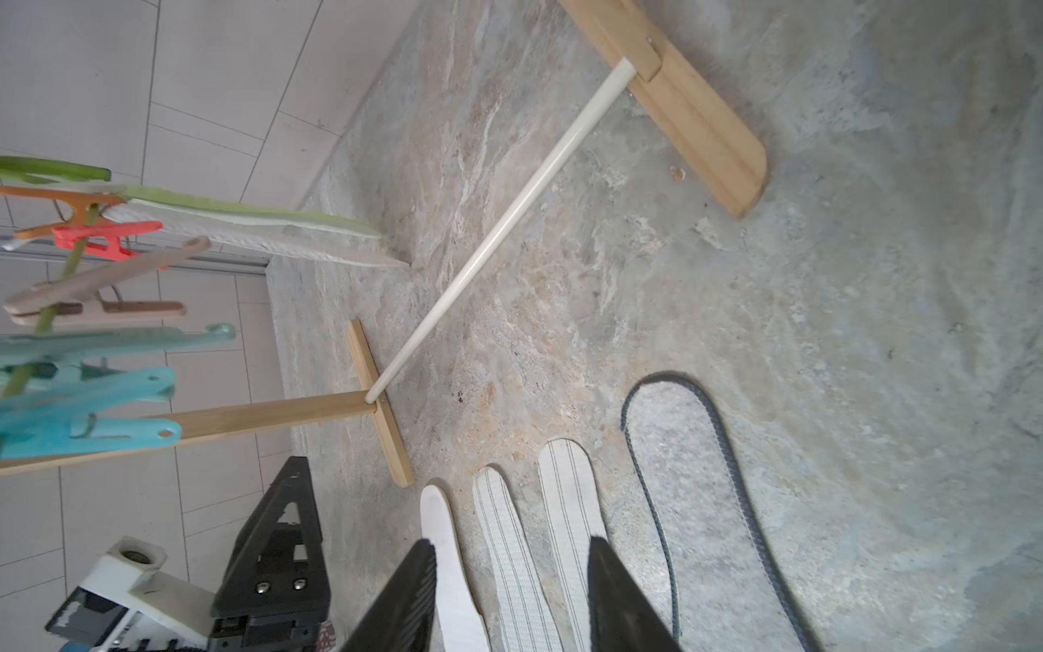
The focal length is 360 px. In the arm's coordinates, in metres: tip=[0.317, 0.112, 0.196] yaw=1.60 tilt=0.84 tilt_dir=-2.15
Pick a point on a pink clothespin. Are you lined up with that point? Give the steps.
Pink clothespin: pixel (139, 227)
Going straight down, the gripper lands at: (702, 428)
Gap right in the image ≈ -0.261 m
Gap up in the image ≈ 0.115 m
Image right, in the arm's axes = (cos(yaw), sin(yaw)) = (cos(1.60), sin(1.60)) = (-0.029, 1.000)
Image up, in the arm's axes = (-sin(yaw), cos(yaw)) = (-1.000, -0.029)
Move = gap right × image right + gap up × image up = -0.261 × (-0.029, 1.000) + 0.115 × (-1.000, -0.029) = (-0.107, -0.264) m
New position = tip + move = (0.317, 0.112) + (-0.107, -0.264) = (0.210, -0.152) m
Length of the move = √((-0.107)² + (-0.264)²) = 0.285 m
Lined up (within 0.02 m)? 0.285 ≥ 0.02, so no
